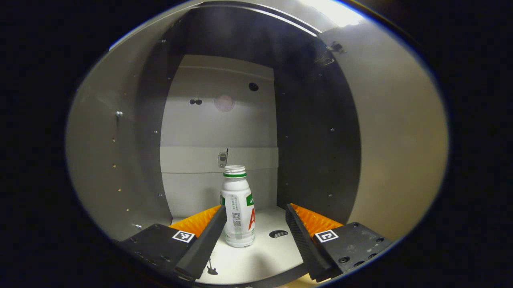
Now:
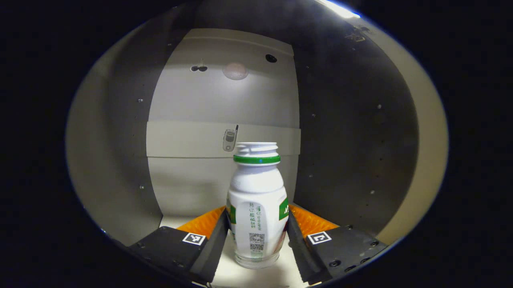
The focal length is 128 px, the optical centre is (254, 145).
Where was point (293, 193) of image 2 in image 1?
[276, 197]
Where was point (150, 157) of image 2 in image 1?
[163, 172]
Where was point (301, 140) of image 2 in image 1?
[279, 155]
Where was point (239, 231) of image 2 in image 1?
[229, 216]
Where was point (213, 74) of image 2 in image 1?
[207, 106]
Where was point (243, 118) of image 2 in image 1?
[232, 142]
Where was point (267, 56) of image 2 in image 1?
[250, 84]
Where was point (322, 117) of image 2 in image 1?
[293, 137]
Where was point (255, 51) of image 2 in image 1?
[240, 82]
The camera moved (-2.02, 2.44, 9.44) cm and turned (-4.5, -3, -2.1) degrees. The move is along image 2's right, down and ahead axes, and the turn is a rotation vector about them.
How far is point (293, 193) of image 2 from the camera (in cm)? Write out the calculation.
Match in image 1: (276, 197)
Lens distortion: too large to triangulate
Depth by eye ≈ 34.1 cm
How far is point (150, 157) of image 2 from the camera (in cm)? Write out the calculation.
Match in image 1: (163, 172)
Lens distortion: too large to triangulate
Depth by eye ≈ 18.7 cm
